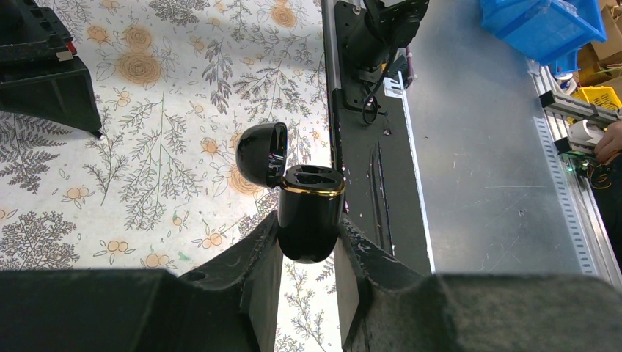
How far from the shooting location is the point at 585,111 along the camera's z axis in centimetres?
69.7

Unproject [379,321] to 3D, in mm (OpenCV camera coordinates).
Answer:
(11, 23, 52)

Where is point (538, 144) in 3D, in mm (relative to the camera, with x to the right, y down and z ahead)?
(449, -70, 621)

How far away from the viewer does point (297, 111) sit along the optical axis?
0.417 m

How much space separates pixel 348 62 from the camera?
0.468 meters

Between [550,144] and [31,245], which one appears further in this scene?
[550,144]

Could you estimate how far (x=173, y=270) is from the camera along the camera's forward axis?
30.0 cm

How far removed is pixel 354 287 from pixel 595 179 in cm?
85.5

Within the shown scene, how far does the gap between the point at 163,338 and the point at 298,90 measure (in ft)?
1.367

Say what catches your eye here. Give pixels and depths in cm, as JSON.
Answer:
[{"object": "black charging case", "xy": [311, 213], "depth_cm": 10.4}]

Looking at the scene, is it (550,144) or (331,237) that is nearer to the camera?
(331,237)

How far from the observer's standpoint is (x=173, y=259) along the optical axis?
0.995 feet

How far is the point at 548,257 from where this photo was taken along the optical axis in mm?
524

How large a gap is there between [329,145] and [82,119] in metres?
0.270

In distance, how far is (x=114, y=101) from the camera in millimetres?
329

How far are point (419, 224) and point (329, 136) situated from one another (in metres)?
0.173

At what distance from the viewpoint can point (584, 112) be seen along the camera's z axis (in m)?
0.697

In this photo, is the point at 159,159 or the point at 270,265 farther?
the point at 159,159
